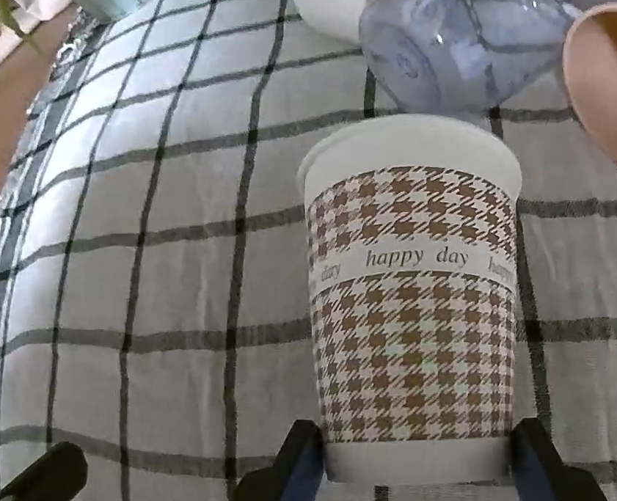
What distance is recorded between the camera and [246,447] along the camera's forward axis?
0.533 feet

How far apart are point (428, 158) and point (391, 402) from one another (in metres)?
0.057

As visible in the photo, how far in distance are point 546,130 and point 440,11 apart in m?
0.076

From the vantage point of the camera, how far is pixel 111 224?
0.785 feet

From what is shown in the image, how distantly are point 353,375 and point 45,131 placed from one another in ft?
1.129

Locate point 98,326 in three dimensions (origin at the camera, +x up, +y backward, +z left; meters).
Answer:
(-0.034, -0.213, 0.110)

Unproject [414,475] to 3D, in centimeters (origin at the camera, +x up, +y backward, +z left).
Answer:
(-5.0, -9.0, -2.2)

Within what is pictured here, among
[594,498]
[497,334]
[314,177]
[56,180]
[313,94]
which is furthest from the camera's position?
[56,180]

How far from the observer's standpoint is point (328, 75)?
23.3cm

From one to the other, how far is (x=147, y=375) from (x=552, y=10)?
0.235m

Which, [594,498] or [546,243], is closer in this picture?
[594,498]

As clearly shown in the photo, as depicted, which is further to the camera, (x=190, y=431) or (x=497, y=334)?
(x=190, y=431)

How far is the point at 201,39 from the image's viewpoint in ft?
0.966

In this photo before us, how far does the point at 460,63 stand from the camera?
5.78 inches

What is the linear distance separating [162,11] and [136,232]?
231mm

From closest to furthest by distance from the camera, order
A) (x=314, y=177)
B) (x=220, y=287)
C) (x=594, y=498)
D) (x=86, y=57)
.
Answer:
(x=594, y=498)
(x=314, y=177)
(x=220, y=287)
(x=86, y=57)

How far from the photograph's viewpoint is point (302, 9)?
22.4cm

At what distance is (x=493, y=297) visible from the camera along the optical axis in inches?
3.93

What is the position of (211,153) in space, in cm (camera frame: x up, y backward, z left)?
(5.2, -23.4, 5.3)

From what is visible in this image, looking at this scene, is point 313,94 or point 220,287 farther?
point 313,94

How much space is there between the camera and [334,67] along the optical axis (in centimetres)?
23.5

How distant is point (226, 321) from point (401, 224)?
0.360 feet

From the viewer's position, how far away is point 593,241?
0.152m
